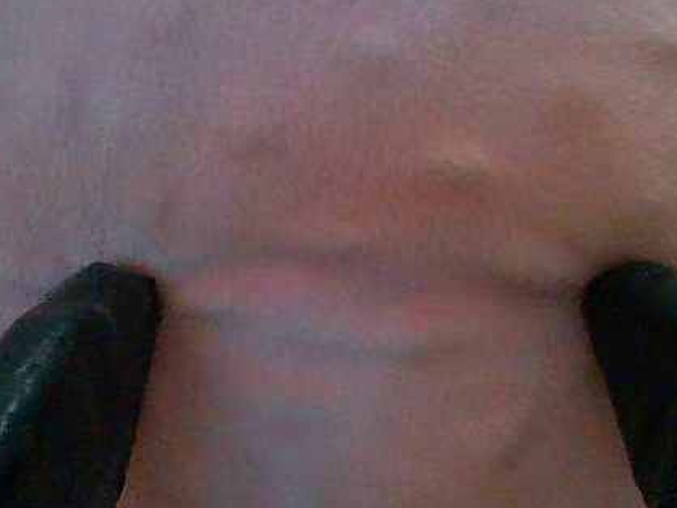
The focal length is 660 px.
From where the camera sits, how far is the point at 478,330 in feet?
0.31

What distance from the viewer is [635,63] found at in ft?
0.30

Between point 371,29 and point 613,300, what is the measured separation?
4.9 centimetres

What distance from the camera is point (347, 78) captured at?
0.08 m

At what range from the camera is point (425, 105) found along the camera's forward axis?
8.6 cm

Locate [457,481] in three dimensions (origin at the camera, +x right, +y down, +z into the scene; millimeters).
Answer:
(17, 33, 95)

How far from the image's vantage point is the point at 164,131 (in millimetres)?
86

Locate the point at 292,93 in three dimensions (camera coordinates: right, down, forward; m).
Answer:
(-0.006, -0.021, 0.085)

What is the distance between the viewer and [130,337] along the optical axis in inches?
3.20

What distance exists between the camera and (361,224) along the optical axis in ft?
0.29

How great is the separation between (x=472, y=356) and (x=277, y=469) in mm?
32

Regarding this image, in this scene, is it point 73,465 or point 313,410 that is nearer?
point 73,465

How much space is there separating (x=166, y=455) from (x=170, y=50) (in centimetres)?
5.7

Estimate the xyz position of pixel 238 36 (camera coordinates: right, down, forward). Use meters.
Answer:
(-0.013, -0.028, 0.083)

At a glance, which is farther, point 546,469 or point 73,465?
point 546,469

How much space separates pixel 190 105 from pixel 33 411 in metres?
0.04

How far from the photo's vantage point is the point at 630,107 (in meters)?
0.09

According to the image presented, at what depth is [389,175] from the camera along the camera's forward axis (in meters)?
0.09

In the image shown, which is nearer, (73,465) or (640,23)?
(73,465)

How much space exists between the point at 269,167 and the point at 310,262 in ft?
0.05

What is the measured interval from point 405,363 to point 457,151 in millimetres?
30
